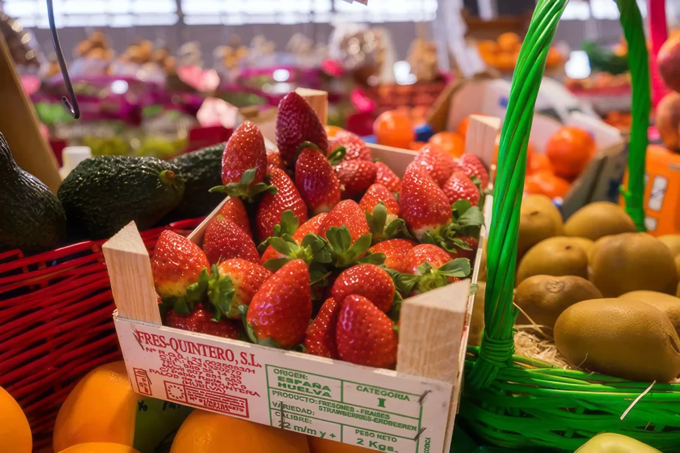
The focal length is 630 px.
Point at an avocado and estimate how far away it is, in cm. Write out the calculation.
Position in the image: (117, 194)
Edge pixels: (63, 206), (181, 180)
Size in pixels = √((181 − 63)² + (206 − 180)²) = 121 px
True size ≈ 9.2 cm
Distance = focal length × true size ÷ size in pixels = 630 × 9.2 ÷ 121 = 47.9 cm
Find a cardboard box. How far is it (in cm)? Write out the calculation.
Position in the image: (293, 374)
Edge pixels: (119, 339), (459, 376)
Size in pixels = √((459 − 119)² + (376 − 339)²) = 342 px
True size ≈ 21.0 cm
Distance = focal length × true size ÷ size in pixels = 630 × 21.0 ÷ 342 = 38.7 cm
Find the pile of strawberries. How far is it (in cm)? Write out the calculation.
Position in the image: (320, 242)
Edge pixels: (154, 283), (481, 201)
Size in pixels = √((481 − 154)² + (283 − 201)²) = 337 px
True size ≈ 23.3 cm
Distance = focal length × true size ÷ size in pixels = 630 × 23.3 ÷ 337 = 43.6 cm
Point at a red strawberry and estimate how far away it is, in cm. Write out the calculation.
Position in the image: (281, 307)
Edge pixels: (261, 341), (301, 260)
Size in pixels = √((301 − 261)² + (341 − 260)²) = 90 px
True size ≈ 5.5 cm
Distance = focal length × true size ÷ size in pixels = 630 × 5.5 ÷ 90 = 38.5 cm
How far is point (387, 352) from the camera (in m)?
0.38
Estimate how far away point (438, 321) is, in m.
0.35
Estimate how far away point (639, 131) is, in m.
0.62
